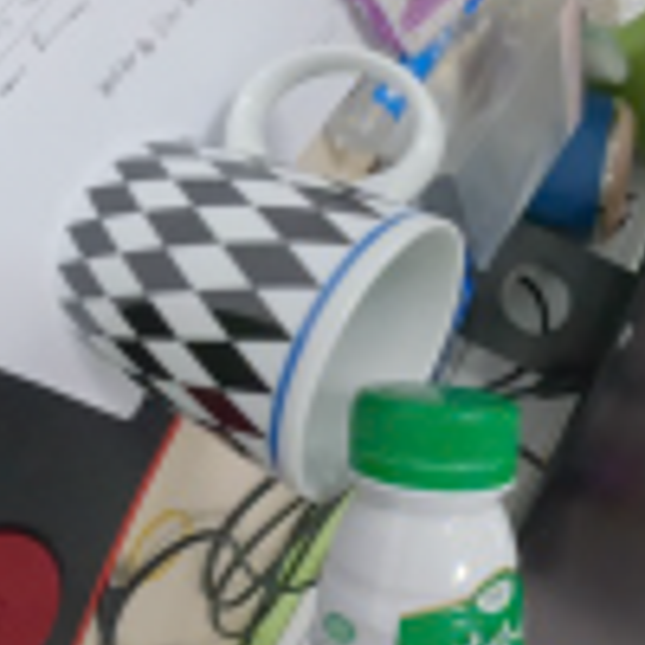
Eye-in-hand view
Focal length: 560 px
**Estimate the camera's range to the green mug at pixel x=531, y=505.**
I can't tell, because I don't see any green mug.

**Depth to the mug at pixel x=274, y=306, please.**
110 mm

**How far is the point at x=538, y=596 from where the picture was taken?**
296 mm

